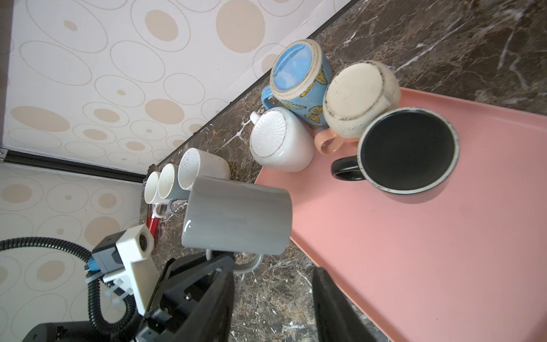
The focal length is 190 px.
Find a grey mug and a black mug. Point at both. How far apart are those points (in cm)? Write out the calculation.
Grey mug: pixel (238, 217), depth ~ 19.9 cm
Black mug: pixel (407, 156), depth ~ 17.6 cm
Difference in the image plane ~ 17.0 cm
Depth difference = 19.9 - 17.6 = 2.3 cm
Total distance = sqrt(difference in the image plane**2 + depth difference**2) = sqrt(17.0**2 + 2.3**2) = 17.2 cm
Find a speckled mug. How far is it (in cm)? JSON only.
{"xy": [200, 163], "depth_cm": 40.4}
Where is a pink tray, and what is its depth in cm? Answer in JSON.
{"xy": [439, 266], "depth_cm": 21.6}
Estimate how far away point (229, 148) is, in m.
0.51
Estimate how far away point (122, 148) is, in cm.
70.1
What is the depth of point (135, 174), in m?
0.86
